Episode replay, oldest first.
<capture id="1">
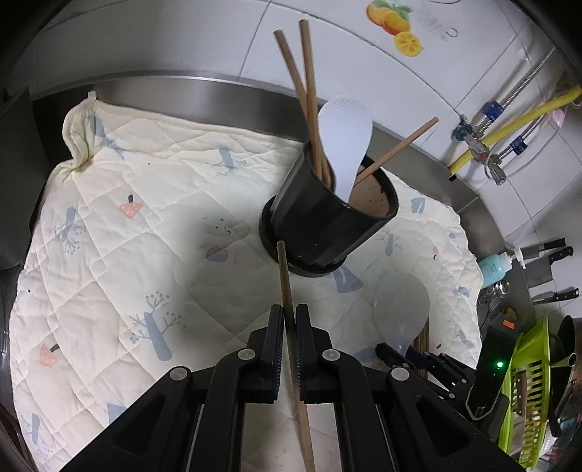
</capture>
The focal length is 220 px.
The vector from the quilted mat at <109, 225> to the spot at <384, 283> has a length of 34.1cm.
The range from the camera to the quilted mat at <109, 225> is 17.6cm.
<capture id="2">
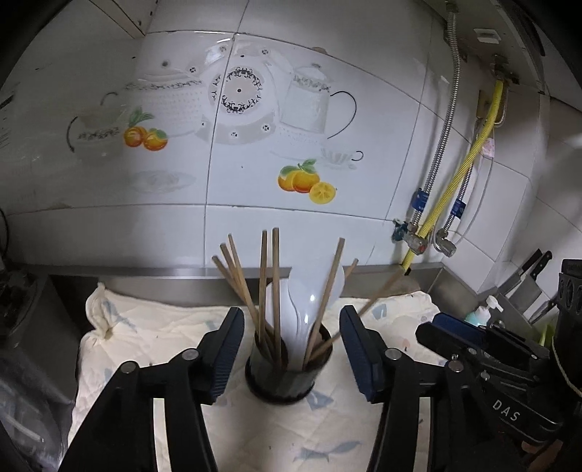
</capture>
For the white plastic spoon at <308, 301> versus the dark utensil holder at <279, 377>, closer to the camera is the dark utensil holder.
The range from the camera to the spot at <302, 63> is 22.1cm.
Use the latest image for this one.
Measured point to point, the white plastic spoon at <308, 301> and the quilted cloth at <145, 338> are 28.9cm apart.
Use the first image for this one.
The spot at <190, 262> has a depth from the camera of 19.9cm.
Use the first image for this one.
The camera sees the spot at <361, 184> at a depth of 22.7cm.
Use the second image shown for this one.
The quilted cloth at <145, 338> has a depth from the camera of 30.7cm.
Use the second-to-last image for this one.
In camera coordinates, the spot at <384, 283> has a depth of 28.4cm.
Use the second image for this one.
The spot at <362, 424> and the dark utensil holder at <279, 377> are 17.5cm apart.
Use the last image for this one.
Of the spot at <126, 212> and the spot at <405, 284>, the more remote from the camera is the spot at <405, 284>.
